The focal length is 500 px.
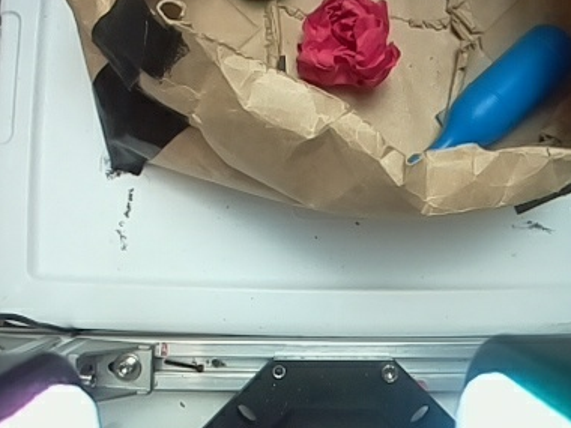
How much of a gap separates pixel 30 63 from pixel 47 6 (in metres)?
0.036

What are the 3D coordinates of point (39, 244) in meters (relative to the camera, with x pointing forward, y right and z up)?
(0.270, -0.138, -0.017)

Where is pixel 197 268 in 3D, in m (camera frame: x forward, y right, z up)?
(0.273, -0.048, -0.030)

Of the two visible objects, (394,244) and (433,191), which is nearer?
(433,191)

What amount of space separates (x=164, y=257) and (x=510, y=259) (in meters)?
0.193

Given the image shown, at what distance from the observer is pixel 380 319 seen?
0.900 ft

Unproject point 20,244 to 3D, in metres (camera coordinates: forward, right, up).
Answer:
(0.269, -0.149, -0.017)

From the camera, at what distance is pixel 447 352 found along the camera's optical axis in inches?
10.94

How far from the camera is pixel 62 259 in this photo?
27.0cm

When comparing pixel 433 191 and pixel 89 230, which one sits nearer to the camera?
pixel 433 191

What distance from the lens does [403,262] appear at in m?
0.277

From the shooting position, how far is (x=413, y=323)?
275 millimetres

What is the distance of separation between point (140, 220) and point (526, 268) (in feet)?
0.715

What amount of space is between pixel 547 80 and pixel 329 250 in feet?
0.498

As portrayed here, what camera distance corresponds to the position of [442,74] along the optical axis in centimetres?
30.2

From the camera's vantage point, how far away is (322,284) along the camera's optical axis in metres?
0.275

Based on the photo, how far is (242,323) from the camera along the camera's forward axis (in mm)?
272

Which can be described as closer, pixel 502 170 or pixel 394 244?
pixel 502 170

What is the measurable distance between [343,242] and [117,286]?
0.127 metres

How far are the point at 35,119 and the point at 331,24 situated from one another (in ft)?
0.574

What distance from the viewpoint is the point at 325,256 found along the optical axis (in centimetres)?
27.5
